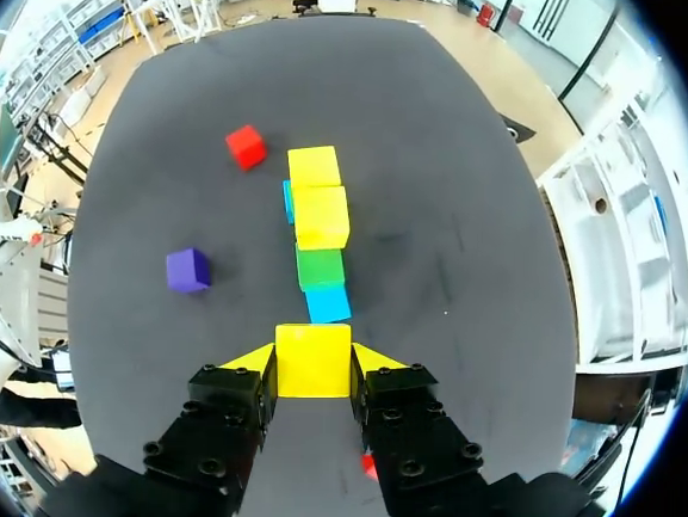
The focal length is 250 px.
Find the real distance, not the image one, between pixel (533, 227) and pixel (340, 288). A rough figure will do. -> Around 11 in
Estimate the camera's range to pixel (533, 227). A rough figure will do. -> Around 10 in
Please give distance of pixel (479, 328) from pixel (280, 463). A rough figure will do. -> Around 9 in
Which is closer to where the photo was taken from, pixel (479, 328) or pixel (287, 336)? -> Pixel (287, 336)
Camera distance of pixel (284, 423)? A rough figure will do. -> Around 7 in
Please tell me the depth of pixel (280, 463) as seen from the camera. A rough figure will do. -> Around 7 in
